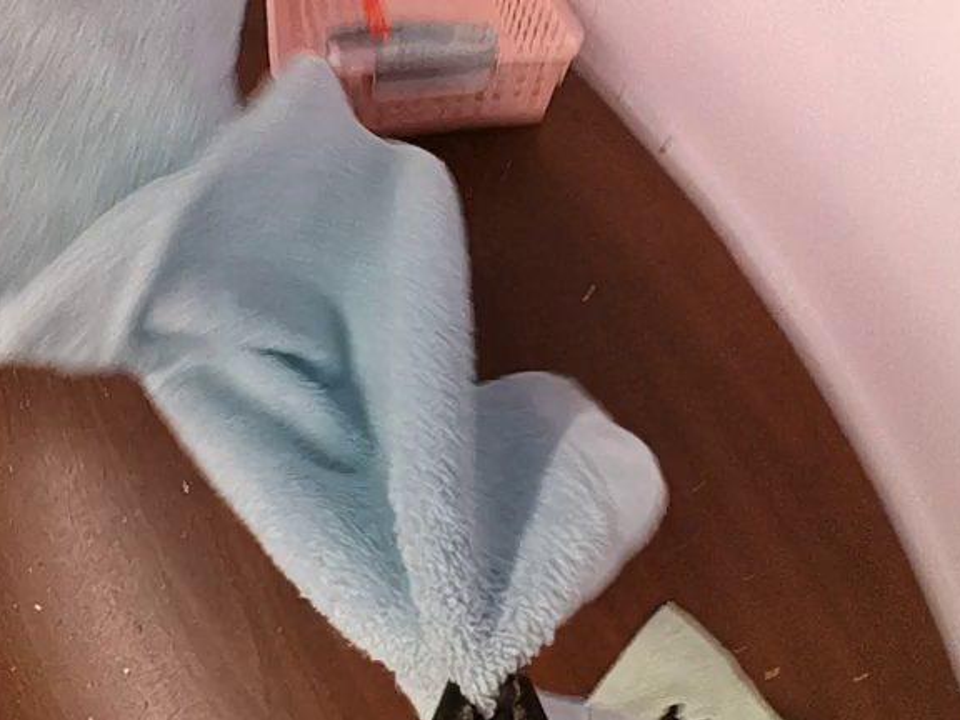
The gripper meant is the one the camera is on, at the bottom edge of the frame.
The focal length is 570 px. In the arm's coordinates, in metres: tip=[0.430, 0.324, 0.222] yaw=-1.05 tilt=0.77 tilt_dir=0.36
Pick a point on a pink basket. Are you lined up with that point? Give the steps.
Pink basket: at (537, 32)
Where the gripper would land if it went straight down: (491, 699)
Offset right in the picture ~ 0.069 m
Offset up in the picture ~ 0.411 m
Picture right, in the arm's axes = (cos(yaw), sin(yaw)) = (cos(-1.05), sin(-1.05)) = (0.498, -0.867)
Picture up, in the arm's axes = (-sin(yaw), cos(yaw)) = (0.867, 0.498)
Move = offset right * picture right + offset up * picture up = 0.069 * (0.498, -0.867) + 0.411 * (0.867, 0.498) = (0.391, 0.145) m
Target = tip + move = (0.430, 0.324) + (0.391, 0.145) = (0.821, 0.469) m
Distance to move = sqrt(0.391**2 + 0.145**2) = 0.417 m
Lined up (within 0.02 m)? 0.417 >= 0.02, so no
